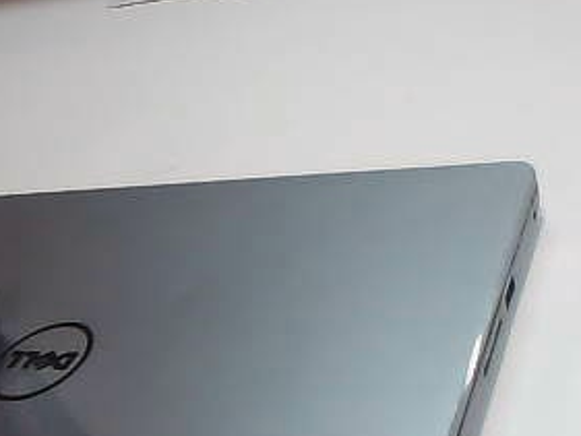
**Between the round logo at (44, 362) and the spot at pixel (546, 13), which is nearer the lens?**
the round logo at (44, 362)

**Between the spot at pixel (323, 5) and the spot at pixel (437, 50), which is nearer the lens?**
the spot at pixel (437, 50)

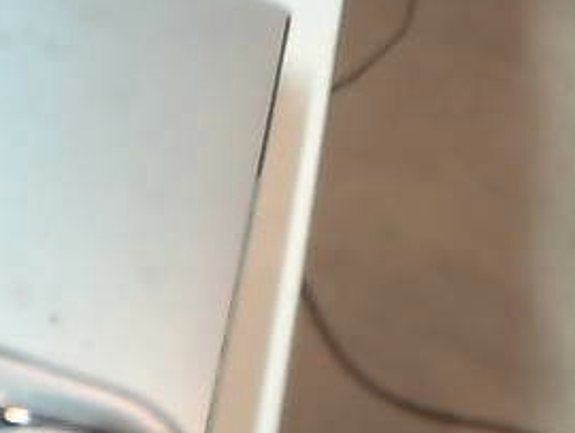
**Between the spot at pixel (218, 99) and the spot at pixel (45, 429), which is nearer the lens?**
the spot at pixel (45, 429)

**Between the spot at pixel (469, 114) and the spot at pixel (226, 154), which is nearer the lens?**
the spot at pixel (226, 154)

